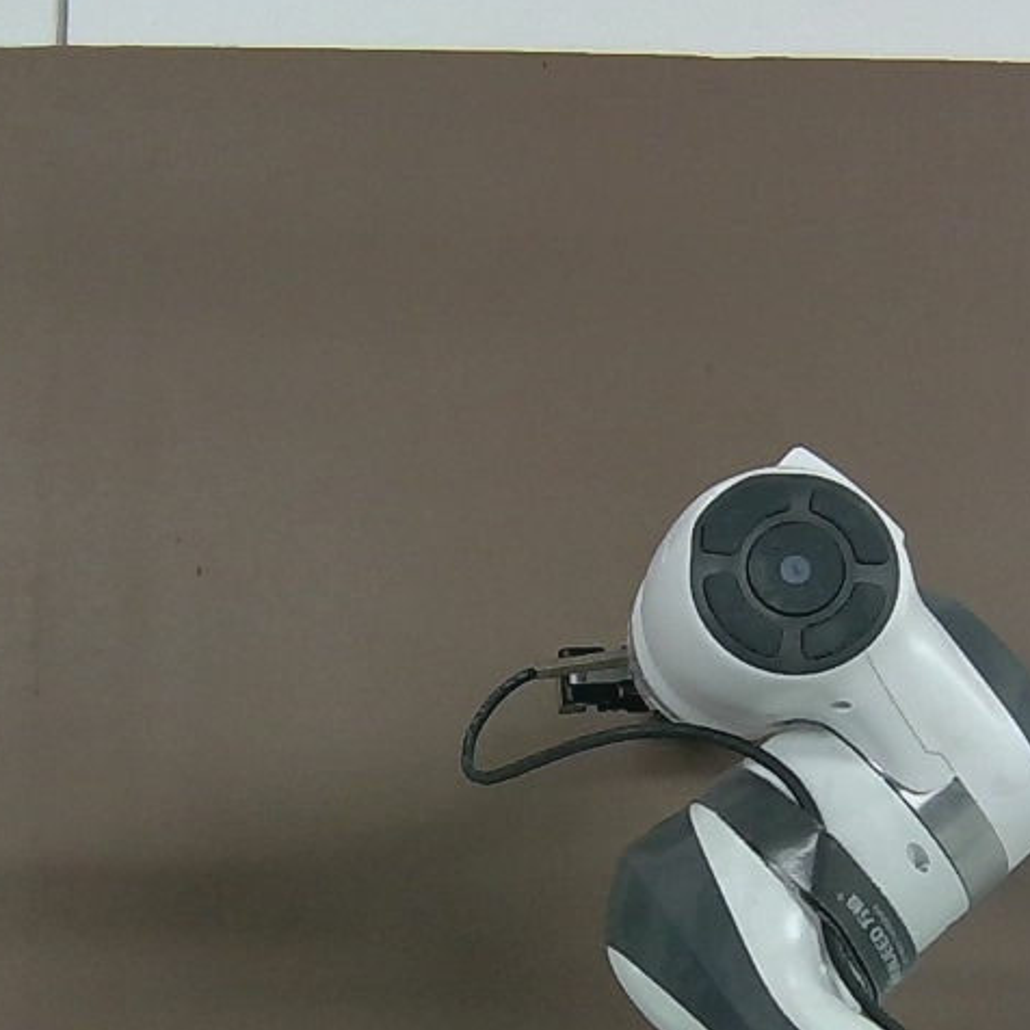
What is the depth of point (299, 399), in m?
0.874
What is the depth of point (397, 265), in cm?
87.9
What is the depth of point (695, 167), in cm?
88.6
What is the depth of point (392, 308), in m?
0.878
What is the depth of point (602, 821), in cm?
84.8
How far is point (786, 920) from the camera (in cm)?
50.0
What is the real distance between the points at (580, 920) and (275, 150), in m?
0.491
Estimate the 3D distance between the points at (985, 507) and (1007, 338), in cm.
10.2
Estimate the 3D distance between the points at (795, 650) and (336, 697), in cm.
44.4
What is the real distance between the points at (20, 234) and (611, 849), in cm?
50.4
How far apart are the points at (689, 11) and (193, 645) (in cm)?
47.9
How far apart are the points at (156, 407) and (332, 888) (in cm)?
30.1
